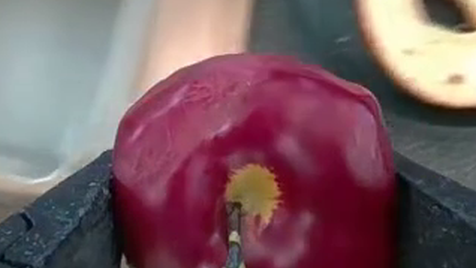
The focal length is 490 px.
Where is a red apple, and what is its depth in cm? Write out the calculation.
Position in the image: (253, 183)
Edge pixels: (116, 214), (394, 177)
Size in pixels = √((394 - 116)² + (214 - 177)²) = 280 px
Physical size ≈ 5.2 cm
Distance = focal length · physical size / size in pixels = 490 · 5.2 / 280 = 9.1 cm
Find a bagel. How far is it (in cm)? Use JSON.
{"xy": [460, 69], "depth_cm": 27.1}
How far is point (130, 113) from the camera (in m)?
0.096
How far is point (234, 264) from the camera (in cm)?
7.9
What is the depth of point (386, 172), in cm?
8.9
